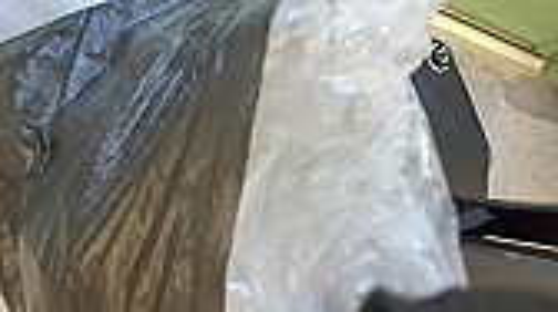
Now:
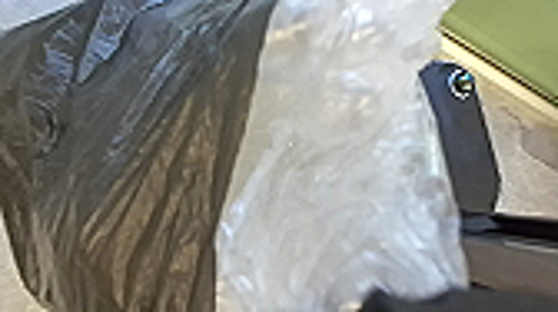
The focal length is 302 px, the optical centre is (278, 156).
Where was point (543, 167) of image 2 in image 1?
[528, 118]
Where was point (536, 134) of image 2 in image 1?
[519, 86]
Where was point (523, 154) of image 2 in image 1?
[507, 108]
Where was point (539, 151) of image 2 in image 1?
[524, 102]
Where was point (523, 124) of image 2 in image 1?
[504, 79]
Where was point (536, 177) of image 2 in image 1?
[522, 129]
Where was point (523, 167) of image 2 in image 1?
[509, 121]
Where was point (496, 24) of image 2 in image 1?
out of view
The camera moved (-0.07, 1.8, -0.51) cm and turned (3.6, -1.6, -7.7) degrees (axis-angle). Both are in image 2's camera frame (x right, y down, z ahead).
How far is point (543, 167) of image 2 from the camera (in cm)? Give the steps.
Same point in image 1: (528, 118)
Lens distortion: small
With the camera's turn undone = (528, 118) rotated by (-3.6, 1.6, 7.7) degrees = (544, 171)
Disparity in y = 171 - 167 = 4 px, too small to triangulate
Depth by eye ~ 124.3 cm
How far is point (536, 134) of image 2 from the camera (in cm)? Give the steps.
Same point in image 1: (519, 86)
Lens distortion: small
With the camera's turn undone = (519, 86) rotated by (-3.6, 1.6, 7.7) degrees = (537, 138)
Disparity in y = 138 - 134 = 4 px, too small to triangulate
Depth by eye ~ 128.3 cm
